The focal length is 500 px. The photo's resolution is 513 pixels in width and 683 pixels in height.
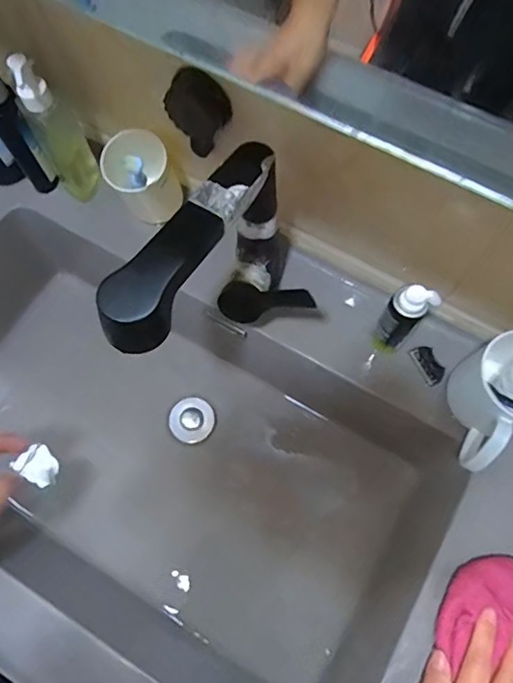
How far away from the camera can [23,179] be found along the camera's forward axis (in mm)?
592

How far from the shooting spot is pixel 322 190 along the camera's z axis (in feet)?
1.683

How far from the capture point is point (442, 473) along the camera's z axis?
1.782ft

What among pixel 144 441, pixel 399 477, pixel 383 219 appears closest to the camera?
pixel 383 219

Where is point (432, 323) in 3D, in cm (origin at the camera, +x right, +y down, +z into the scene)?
(18.6, -1.9, 52.6)

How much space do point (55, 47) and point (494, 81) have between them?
0.476m

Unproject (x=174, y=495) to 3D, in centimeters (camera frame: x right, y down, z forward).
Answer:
(-11.8, 22.1, 70.9)

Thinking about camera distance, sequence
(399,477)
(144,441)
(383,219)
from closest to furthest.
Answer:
(383,219) < (399,477) < (144,441)

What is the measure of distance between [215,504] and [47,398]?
10.89 inches

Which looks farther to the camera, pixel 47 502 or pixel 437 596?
pixel 47 502

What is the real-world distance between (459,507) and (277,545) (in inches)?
12.19

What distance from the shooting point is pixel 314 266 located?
571mm

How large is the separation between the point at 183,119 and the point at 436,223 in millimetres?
280

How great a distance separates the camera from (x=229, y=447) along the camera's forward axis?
28.49 inches

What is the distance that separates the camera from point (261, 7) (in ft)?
3.522

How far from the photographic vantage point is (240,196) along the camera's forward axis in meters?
0.359

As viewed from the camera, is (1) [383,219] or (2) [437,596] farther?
(1) [383,219]

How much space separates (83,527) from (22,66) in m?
0.544

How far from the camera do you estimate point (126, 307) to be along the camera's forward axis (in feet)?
1.033

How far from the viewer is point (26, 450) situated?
0.489 m

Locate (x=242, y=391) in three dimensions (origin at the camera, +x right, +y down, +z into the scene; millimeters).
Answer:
(-21, 73, 718)

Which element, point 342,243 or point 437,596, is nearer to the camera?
point 437,596

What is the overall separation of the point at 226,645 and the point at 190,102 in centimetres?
65.7
